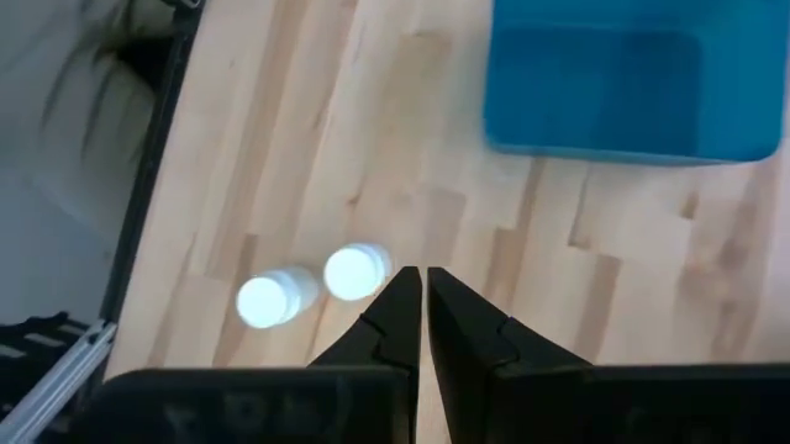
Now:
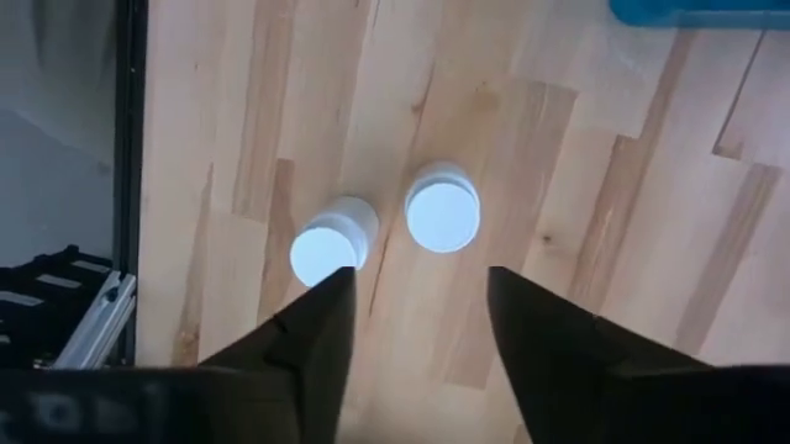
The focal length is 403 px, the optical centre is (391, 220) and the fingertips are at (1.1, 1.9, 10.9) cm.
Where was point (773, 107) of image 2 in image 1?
[606, 214]
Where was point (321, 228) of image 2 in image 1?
[264, 278]
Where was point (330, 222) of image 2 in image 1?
[272, 276]
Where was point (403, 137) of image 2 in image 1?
[340, 222]
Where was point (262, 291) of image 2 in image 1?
[220, 340]
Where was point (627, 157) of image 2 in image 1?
[506, 244]
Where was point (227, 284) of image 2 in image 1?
[191, 333]
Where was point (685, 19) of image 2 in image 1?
[537, 150]
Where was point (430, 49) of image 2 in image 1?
[362, 162]
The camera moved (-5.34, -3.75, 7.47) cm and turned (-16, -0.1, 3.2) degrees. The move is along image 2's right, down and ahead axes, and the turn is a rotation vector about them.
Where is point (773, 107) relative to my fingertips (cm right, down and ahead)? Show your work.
In image 1: (606, 214)
Lens distortion: small
With the camera's turn undone = (606, 214) rotated by (16, 0.1, -3.2) degrees = (614, 85)
Shift in x = 614 - 773 = -159 px
Pixels from centre = 614 - 391 = 223 px
Depth = (focal length · move right - pixels from centre · move ahead) / shift = (403 · (-5.34) - 223 · 7.47) / (-159) = (-2152.02 - 1665.81) / (-159) = -3817.83 / (-159) = 24.0 cm
Right of the camera ≈ 23.1 cm
Down from the camera ≈ -6.8 cm
Offset = (right, down, depth) - fingertips = (23.1, -6.8, 24.0) - (1.1, 1.9, 10.9) = (22.0, -8.7, 13.1) cm
Is that point where the fingertips would close? no
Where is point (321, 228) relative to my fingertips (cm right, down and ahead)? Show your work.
In image 1: (264, 278)
Lens distortion: small
With the camera's turn undone = (264, 278) rotated by (16, 0.1, -3.2) degrees = (265, 172)
Shift in x = 265 - 321 = -56 px
Pixels from centre = 265 - 391 = -126 px
Depth = (focal length · move right - pixels from centre · move ahead) / shift = (403 · (-5.34) - (-126) · 7.47) / (-56) = (-2152.02 - (-941.22)) / (-56) = -1210.8 / (-56) = 21.6 cm
Right of the camera = (x - centre x) · depth / focal length = (321 - 391) · 21.6 / 403 = -3.8 cm
Down from the camera = (y - centre y) · depth / focal length = (228 - 220) · 21.6 / 403 = 0.4 cm
Offset = (right, down, depth) - fingertips = (-3.8, 0.4, 21.6) - (1.1, 1.9, 10.9) = (-4.9, -1.5, 10.7) cm
Is that point where the fingertips would close? no
